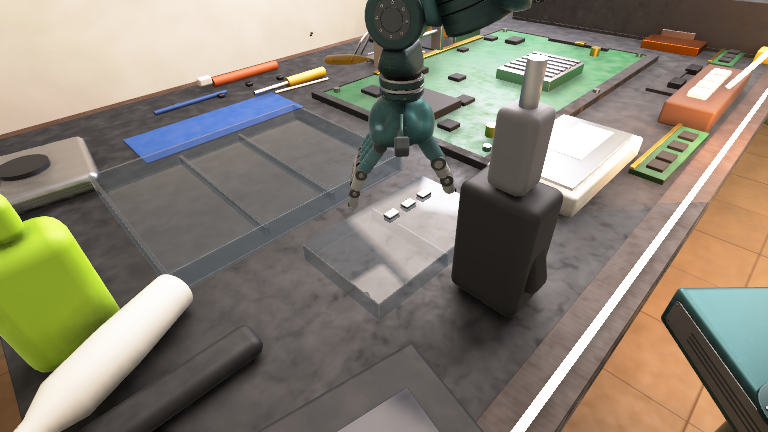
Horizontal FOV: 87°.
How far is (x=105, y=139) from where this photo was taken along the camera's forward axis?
1.238 m

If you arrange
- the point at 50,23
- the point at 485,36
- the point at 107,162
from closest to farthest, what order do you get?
the point at 107,162
the point at 485,36
the point at 50,23

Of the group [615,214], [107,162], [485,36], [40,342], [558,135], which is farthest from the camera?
[485,36]

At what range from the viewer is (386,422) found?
51.6 centimetres

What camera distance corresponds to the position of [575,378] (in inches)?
22.60

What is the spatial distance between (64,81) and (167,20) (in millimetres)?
690

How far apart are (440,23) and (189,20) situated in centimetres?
274.6

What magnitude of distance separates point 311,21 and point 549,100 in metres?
2.503

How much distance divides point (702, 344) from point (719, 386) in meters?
0.057

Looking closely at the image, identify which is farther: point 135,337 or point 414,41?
point 135,337

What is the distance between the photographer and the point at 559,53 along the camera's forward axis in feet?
5.685

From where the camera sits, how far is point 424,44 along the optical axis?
192.9 cm

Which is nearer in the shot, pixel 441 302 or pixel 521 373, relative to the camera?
pixel 521 373

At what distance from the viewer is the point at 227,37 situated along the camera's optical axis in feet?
9.330

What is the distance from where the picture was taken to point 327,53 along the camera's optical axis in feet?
6.178

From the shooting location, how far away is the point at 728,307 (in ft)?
2.009

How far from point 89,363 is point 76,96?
2503 mm

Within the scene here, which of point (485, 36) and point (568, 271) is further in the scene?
point (485, 36)

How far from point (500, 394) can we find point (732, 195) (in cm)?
239.1

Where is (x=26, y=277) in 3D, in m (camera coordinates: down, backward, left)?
(0.079, -0.522, 0.458)

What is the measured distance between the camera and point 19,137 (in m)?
1.265

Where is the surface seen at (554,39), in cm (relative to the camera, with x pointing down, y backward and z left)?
(-80.7, -186.2, -77.9)

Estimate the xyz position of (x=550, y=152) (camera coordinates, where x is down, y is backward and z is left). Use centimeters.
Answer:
(-15.2, -97.8, -40.0)
